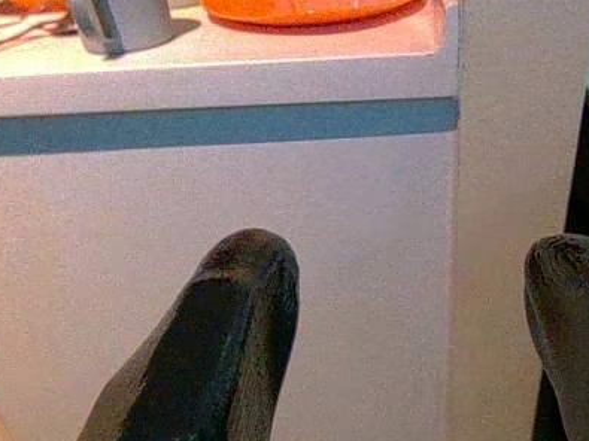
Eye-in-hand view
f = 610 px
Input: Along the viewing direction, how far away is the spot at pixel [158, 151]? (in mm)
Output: About 504 millimetres.
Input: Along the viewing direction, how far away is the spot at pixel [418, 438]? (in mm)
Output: About 662 millimetres.
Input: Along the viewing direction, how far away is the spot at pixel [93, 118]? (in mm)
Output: About 493 millimetres.
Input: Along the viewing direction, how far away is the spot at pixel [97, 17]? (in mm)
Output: About 473 millimetres.
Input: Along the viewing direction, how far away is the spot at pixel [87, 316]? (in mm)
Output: About 621 millimetres.
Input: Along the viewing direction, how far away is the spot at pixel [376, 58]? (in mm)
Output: About 425 millimetres.
